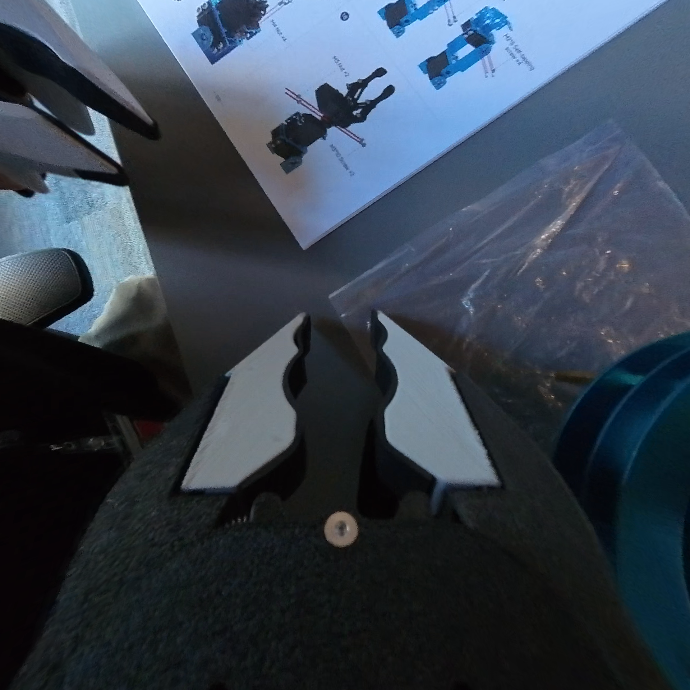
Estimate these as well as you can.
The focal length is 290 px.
Need to know if point (315, 321) is further from the camera than point (203, 488). Write 1 for yes and 0 for no.
1

Which one is deeper in the image, point (33, 412) or point (273, 215)?
Point (33, 412)

Measure point (203, 488) to point (474, 135), straight line.
20.1 cm

How far into the scene is point (331, 360), counting from the camera?
15.8 cm

Any idea how far point (33, 412) is from point (184, 28)?
28.1 cm

Taking depth into account, what's the distance between point (315, 321) and point (331, 360)?
2.4 cm

At what distance from the camera does point (184, 28) appear?
17.3 cm

Along the viewing direction, how far away is point (474, 135)?
15.7 cm

